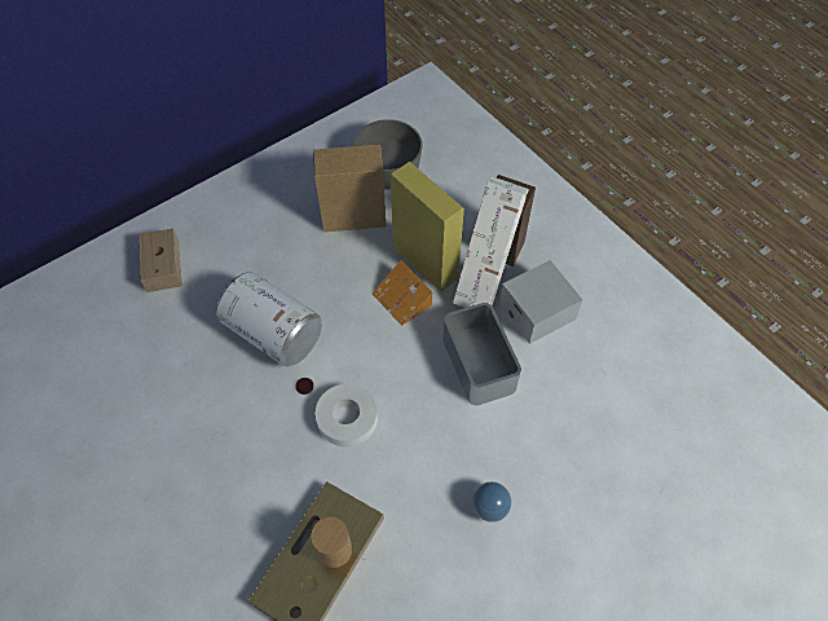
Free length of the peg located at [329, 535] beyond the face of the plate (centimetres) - 5.6 cm
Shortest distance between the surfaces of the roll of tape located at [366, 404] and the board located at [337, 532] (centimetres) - 4.9 cm
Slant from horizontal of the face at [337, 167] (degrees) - 2°
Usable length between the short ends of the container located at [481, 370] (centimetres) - 9.7 cm
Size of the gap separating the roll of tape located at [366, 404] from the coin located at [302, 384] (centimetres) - 2.1 cm
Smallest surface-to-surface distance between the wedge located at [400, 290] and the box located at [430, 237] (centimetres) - 2.0 cm
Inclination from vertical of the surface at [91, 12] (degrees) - 0°
